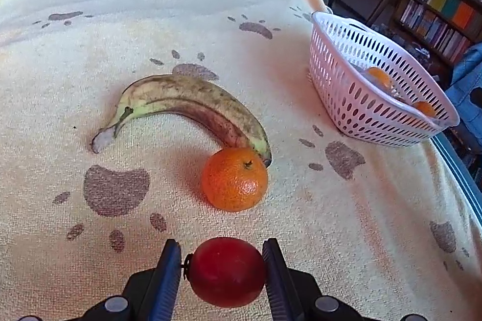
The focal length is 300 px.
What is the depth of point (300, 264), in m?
0.176
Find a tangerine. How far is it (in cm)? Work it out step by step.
Location: (234, 179)
Edge pixels: (200, 179), (267, 179)
Apparent span = 267 - 200 = 67 px
Real span: about 4.0 cm
Depth = focal length * real span / apparent span = 300 * 4.0 / 67 = 17.9 cm
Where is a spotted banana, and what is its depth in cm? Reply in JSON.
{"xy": [185, 106], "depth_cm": 22.0}
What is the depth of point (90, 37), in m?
0.265
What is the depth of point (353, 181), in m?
0.238
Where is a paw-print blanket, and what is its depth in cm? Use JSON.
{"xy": [4, 190], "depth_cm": 15.4}
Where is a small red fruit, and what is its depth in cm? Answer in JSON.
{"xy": [226, 272], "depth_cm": 10.5}
